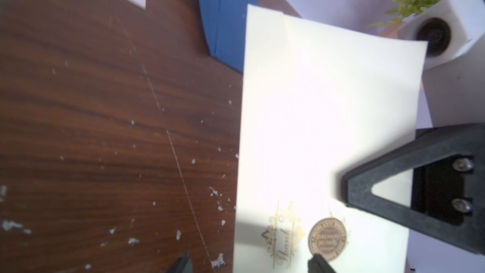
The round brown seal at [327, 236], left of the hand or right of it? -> right
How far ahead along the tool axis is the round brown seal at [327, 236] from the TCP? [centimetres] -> around 0.6 centimeters
